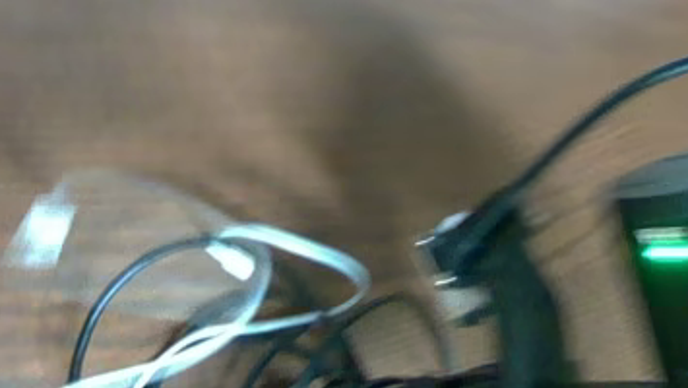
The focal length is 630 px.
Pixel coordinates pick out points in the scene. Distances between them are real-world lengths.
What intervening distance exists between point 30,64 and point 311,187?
0.538ft

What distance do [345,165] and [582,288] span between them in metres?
0.228

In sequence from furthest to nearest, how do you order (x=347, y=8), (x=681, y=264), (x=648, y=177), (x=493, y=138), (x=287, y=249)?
1. (x=493, y=138)
2. (x=347, y=8)
3. (x=287, y=249)
4. (x=648, y=177)
5. (x=681, y=264)

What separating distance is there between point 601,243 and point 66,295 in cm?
41.1

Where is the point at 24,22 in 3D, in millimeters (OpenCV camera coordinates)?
(-162, -87, 332)

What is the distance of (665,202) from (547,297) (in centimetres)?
9.7

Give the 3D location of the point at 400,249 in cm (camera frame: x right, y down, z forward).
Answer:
(3.8, 3.7, 41.4)

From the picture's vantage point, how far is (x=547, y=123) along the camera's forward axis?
20.48 inches

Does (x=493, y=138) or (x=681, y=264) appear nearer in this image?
(x=681, y=264)

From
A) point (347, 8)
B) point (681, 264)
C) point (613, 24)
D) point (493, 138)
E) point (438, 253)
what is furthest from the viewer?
point (613, 24)

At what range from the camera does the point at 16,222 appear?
1.004 feet

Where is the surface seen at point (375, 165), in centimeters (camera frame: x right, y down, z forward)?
(2.1, -1.8, 42.1)

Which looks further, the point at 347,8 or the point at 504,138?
the point at 504,138

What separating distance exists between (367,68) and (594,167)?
0.234 metres

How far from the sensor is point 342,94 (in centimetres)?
42.1

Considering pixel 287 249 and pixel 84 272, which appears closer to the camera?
pixel 84 272

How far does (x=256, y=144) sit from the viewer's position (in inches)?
14.98

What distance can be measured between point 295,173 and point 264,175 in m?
0.020

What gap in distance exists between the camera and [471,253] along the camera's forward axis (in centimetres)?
24.1

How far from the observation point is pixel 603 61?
0.584 meters

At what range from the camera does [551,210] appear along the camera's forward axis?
498mm

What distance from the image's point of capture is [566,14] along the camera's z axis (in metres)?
0.571

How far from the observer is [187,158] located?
0.357 m
